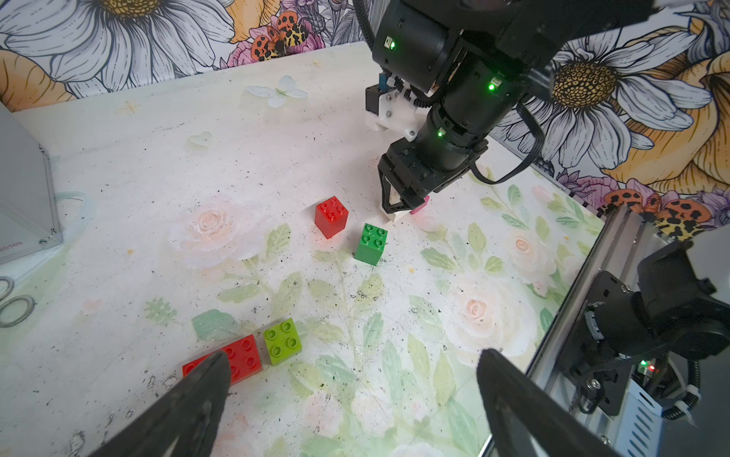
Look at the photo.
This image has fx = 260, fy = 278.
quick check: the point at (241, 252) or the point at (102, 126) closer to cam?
point at (241, 252)
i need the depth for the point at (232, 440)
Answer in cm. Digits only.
22.4
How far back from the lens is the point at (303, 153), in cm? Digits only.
43.4
